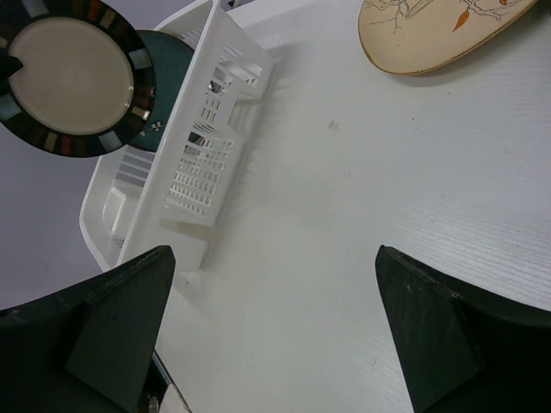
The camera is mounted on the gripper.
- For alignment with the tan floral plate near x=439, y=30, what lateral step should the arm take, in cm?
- right by 16.8 cm
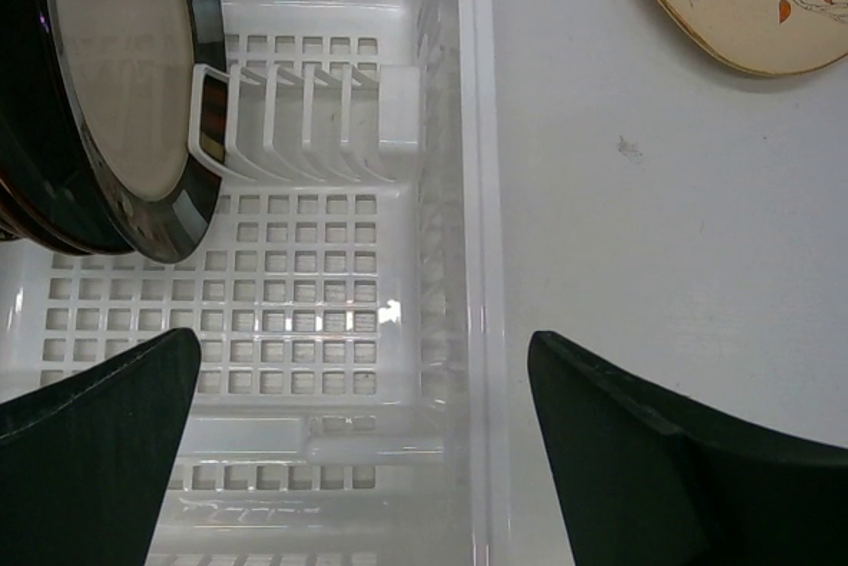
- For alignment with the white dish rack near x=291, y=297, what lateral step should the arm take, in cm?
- left by 5.6 cm
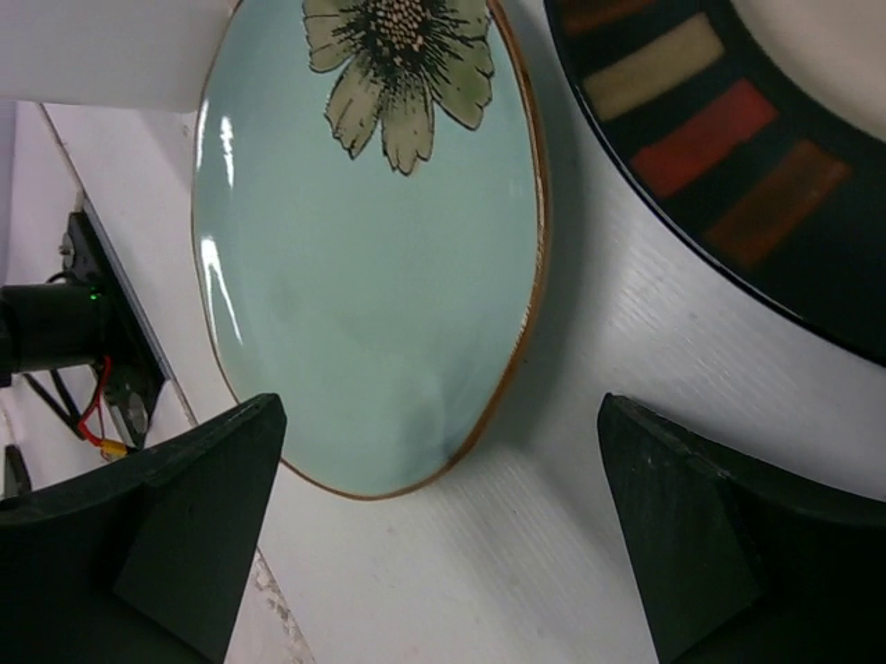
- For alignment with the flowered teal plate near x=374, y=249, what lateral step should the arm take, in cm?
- left by 2.5 cm
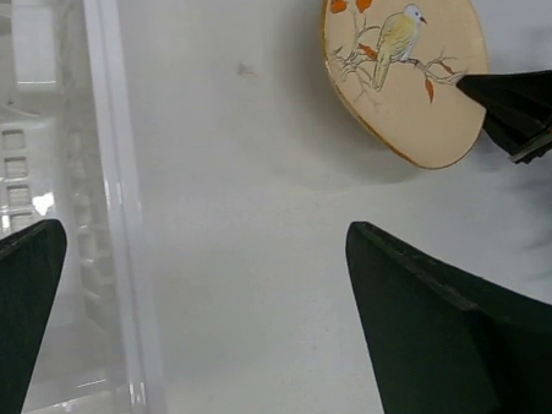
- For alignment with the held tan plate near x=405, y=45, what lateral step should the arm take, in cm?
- right by 15.9 cm
